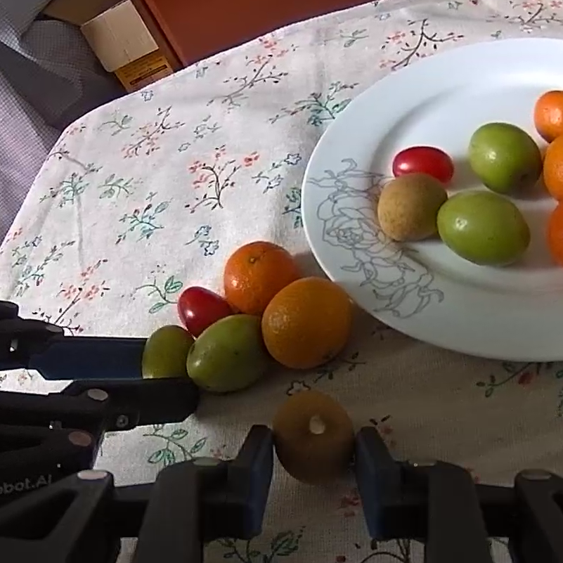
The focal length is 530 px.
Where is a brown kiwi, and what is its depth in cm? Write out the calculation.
Location: (311, 428)
Edge pixels: (306, 390), (321, 483)
Apparent span = √((321 − 306)² + (483 − 390)²) = 94 px
Physical span ≈ 2.7 cm
Depth = focal length × physical span / apparent span = 530 × 2.7 / 94 = 15.2 cm
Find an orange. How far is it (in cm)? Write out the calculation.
Location: (308, 320)
Edge pixels: (267, 350), (348, 296)
Apparent span = √((348 − 267)² + (350 − 296)²) = 97 px
Physical span ≈ 3.5 cm
Depth = focal length × physical span / apparent span = 530 × 3.5 / 97 = 19.1 cm
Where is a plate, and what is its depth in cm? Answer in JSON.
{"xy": [526, 311], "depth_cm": 17.2}
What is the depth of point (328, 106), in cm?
30.2
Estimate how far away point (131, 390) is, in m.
0.177
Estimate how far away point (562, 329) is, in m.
0.161
